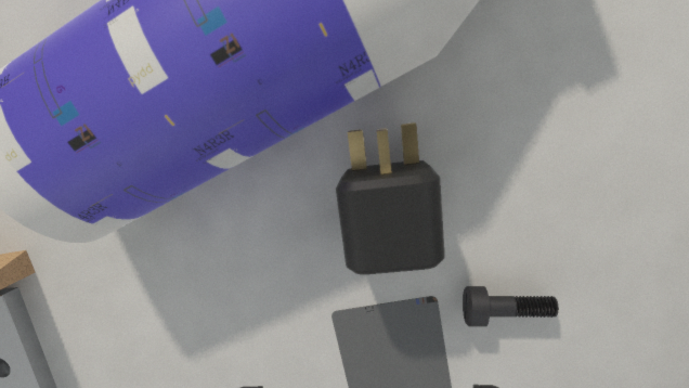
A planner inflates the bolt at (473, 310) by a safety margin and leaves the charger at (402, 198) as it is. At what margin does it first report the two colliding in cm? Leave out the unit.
3
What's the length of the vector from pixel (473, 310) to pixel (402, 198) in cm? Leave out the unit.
7
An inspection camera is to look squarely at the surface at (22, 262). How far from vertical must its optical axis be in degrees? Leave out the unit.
90
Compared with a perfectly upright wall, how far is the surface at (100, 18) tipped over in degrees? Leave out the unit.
51
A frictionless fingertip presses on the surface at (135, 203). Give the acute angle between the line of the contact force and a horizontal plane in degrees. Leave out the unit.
28
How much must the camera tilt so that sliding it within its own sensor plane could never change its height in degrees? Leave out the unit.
12
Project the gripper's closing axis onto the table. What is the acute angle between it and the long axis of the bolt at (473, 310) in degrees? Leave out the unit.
2
